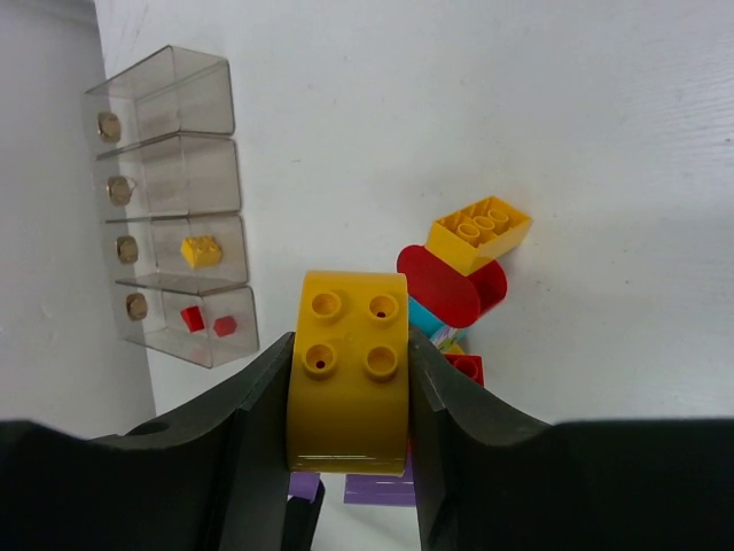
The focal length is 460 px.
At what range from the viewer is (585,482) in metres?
0.032

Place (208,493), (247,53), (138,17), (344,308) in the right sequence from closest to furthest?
1. (208,493)
2. (344,308)
3. (247,53)
4. (138,17)

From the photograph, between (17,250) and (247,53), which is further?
(17,250)

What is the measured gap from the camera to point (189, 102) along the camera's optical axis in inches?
16.92

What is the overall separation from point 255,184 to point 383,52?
7.55 inches

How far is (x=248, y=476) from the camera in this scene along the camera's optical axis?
7.9cm

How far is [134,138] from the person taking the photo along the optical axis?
601 millimetres

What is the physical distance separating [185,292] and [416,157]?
0.283 metres

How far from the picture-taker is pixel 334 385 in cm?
11.8

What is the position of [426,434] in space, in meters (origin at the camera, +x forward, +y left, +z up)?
(0.087, -0.011, -0.030)

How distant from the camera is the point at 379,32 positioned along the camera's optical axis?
33.2 centimetres

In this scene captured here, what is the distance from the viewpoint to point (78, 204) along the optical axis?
2.328 ft

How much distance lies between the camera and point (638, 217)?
0.802 feet

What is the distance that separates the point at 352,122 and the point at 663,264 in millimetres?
241

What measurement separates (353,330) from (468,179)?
208 mm

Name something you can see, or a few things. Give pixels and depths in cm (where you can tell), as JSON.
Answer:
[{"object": "yellow rounded four-stud brick", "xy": [350, 372], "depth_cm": 12.0}, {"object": "organizer", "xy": [172, 127]}]

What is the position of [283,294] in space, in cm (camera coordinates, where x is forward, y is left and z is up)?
(45.8, 8.6, -1.6)

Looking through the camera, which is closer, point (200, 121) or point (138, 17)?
point (200, 121)
